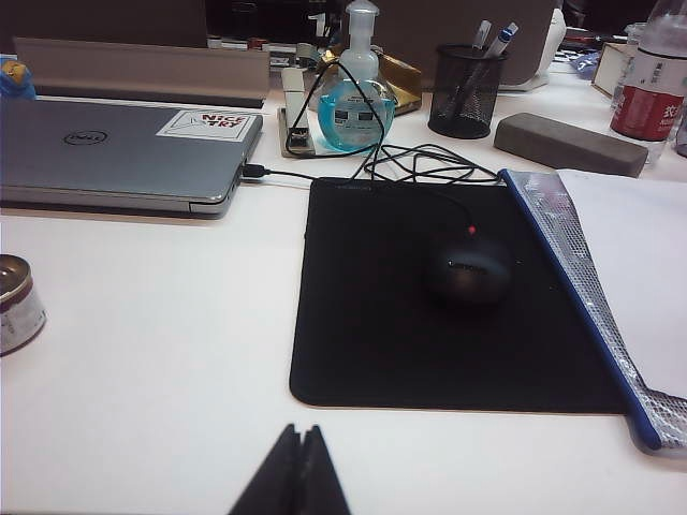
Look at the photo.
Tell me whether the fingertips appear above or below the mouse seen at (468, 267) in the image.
Below
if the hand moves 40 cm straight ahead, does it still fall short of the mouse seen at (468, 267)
No
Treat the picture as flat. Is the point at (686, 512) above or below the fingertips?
Below
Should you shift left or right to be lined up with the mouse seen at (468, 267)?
right
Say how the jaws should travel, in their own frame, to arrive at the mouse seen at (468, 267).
Right by 8.7 cm; down by 10.2 cm; forward by 22.3 cm
